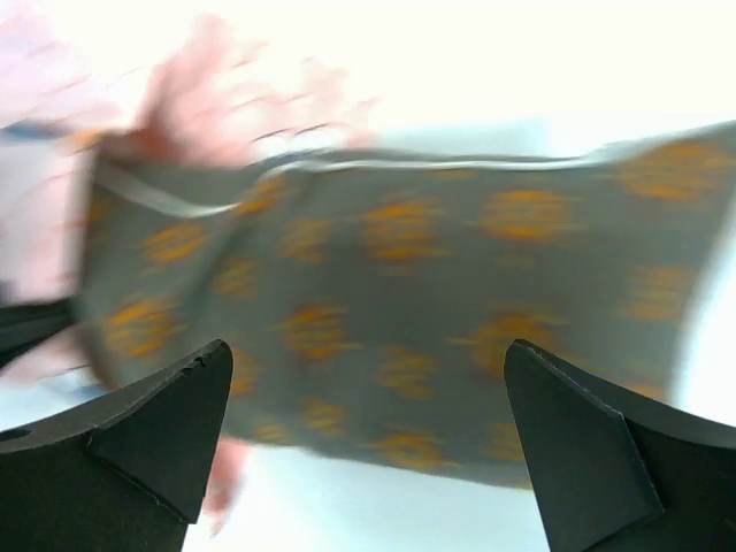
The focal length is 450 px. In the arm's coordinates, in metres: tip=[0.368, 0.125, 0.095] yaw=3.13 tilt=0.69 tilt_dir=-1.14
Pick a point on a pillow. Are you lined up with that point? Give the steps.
Pillow: pixel (380, 288)
Spot straight below the gripper: (414, 300)
Gap right in the image ≈ -0.017 m
Gap up in the image ≈ 0.005 m
Image right, in the arm's axes = (cos(yaw), sin(yaw)) = (cos(3.13), sin(3.13)) = (-1.000, 0.012)
Image up, in the arm's axes = (-sin(yaw), cos(yaw)) = (-0.012, -1.000)
Move = gap right × image right + gap up × image up = -0.017 × (-1.000, 0.012) + 0.005 × (-0.012, -1.000) = (0.017, -0.005) m
Goal = tip + move = (0.368, 0.125) + (0.017, -0.005) = (0.385, 0.120) m
Distance to move = √(0.017² + (-0.005)²) = 0.018 m
Lined up (within 0.02 m)? 0.018 < 0.02, so yes
